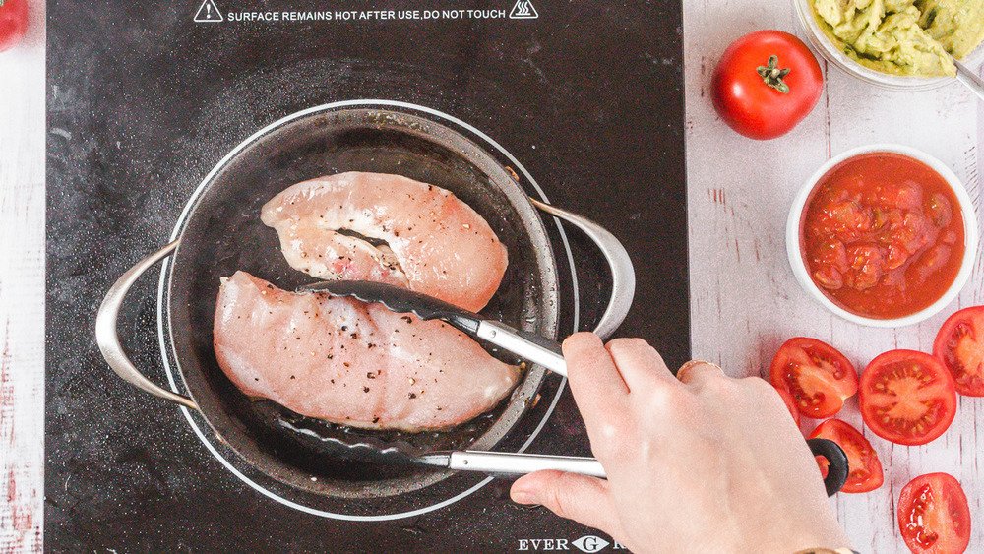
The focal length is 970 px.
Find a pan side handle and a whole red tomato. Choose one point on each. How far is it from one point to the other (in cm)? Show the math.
Pan side handle: pixel (113, 338), depth ≈ 43.4 cm
Whole red tomato: pixel (767, 84), depth ≈ 45.8 cm
Gap across the image ≈ 32.3 cm
Depth gap = 45.8 − 43.4 = 2.4 cm
Total distance = √(gap across the image² + depth gap²) = √(32.3² + 2.4²) = 32.4 cm
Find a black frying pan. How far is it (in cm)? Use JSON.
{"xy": [258, 252], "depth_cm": 46.7}
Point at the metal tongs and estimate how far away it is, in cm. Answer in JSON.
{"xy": [526, 351], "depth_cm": 39.2}
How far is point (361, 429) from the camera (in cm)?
46.6
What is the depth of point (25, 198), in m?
0.473
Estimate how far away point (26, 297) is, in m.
0.471
